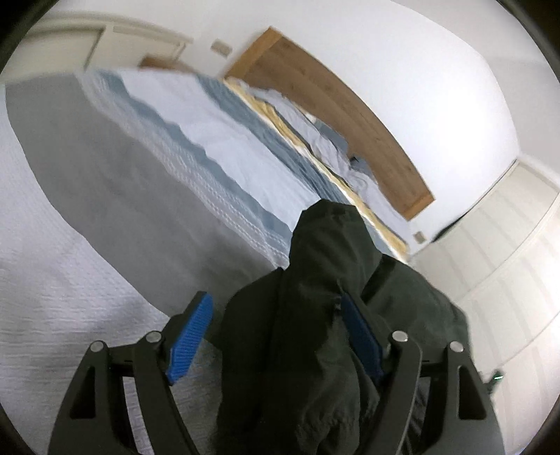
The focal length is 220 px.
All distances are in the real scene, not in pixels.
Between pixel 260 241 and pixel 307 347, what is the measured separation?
19.7cm

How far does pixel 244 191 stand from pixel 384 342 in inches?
11.69

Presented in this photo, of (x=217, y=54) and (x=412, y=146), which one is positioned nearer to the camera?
(x=217, y=54)

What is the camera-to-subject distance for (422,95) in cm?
104.5

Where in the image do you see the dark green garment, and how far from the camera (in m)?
(315, 315), 0.111 m

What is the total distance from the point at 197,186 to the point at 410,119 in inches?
62.83

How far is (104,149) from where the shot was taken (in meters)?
0.17

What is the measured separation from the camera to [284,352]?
10.6cm

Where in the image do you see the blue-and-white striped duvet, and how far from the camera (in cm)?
(210, 139), 34.7 cm

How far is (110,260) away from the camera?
126 millimetres

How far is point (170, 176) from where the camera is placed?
0.23m

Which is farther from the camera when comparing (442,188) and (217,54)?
(442,188)

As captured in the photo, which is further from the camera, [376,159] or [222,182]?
[376,159]

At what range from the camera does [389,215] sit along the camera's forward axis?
125.6 centimetres

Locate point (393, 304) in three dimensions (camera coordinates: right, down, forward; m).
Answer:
(0.115, 0.068, 0.184)

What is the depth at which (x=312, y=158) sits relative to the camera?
33.94 inches

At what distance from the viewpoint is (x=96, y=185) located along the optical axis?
14.4 cm

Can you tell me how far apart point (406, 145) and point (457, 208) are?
86.7cm

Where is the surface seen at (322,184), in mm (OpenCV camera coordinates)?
(157, -173, 714)
